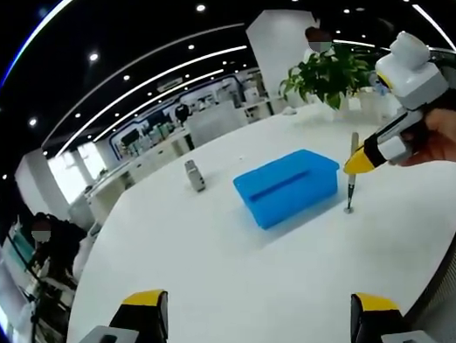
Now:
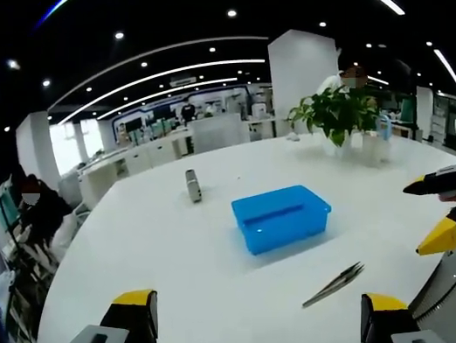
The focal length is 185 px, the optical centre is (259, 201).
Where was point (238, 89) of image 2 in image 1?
[226, 80]
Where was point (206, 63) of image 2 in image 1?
[189, 61]
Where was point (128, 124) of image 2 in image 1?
[126, 138]
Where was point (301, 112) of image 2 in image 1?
[291, 82]
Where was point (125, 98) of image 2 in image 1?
[116, 114]
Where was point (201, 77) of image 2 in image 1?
[187, 76]
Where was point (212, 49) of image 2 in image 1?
[191, 46]
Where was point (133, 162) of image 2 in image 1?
[137, 172]
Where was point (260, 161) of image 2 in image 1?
[260, 139]
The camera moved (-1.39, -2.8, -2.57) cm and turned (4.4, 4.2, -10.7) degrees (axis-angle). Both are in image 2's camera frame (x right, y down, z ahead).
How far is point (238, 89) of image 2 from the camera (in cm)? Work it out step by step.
Same point in image 1: (226, 80)
Lens distortion: too large to triangulate
Depth by eye ≈ 413.0 cm
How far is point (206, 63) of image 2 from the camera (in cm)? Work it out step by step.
Same point in image 1: (189, 61)
Lens distortion: too large to triangulate
Depth by eye ≈ 311.5 cm
